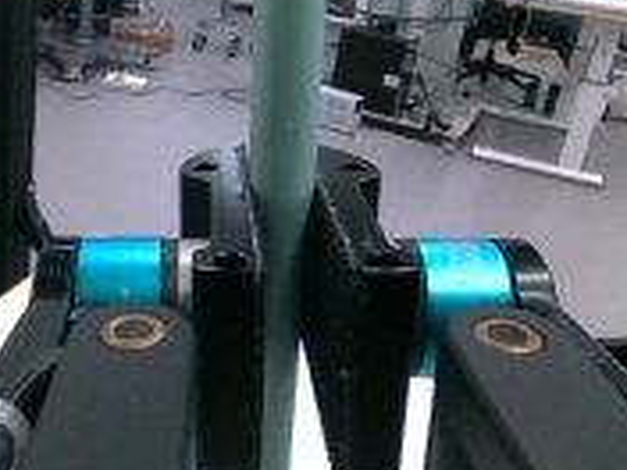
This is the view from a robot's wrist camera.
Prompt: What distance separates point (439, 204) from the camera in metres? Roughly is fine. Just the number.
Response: 2.7

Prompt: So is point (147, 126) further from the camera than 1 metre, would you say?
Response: yep

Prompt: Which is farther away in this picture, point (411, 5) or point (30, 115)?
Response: point (411, 5)

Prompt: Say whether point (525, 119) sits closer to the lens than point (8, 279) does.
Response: nope

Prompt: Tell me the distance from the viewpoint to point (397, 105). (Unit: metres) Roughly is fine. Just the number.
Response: 3.3

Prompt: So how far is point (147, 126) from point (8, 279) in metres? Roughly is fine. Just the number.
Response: 1.5

